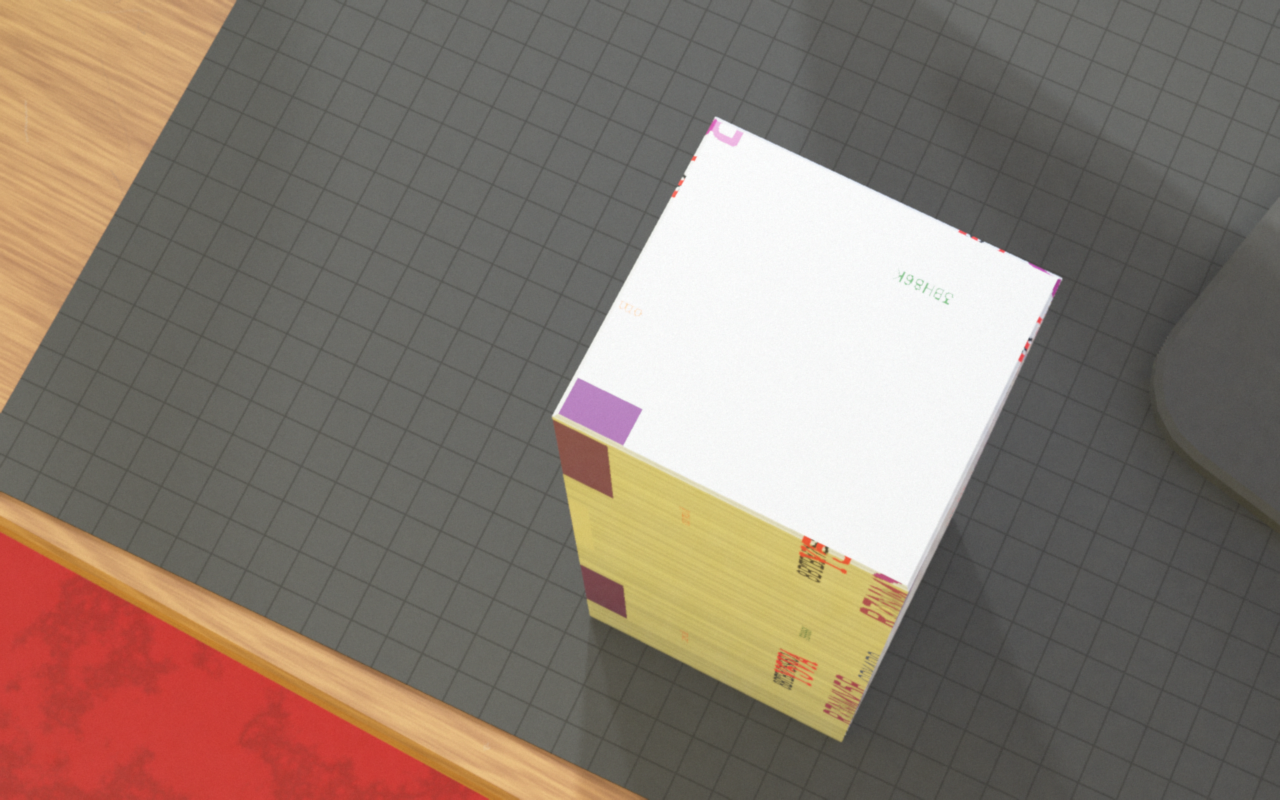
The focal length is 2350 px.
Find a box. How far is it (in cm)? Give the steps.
Pixel: (786, 421)
Edge pixels: (596, 336), (953, 511)
Apparent size = sqrt((953 - 596)^2 + (511 - 336)^2) = 398 px
Physical size ≈ 7.4 cm
Distance = focal length * physical size / apparent size = 2350 * 7.4 / 398 = 43.7 cm
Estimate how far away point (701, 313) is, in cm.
44.1
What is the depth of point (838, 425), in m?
0.43
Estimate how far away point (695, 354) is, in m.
0.44
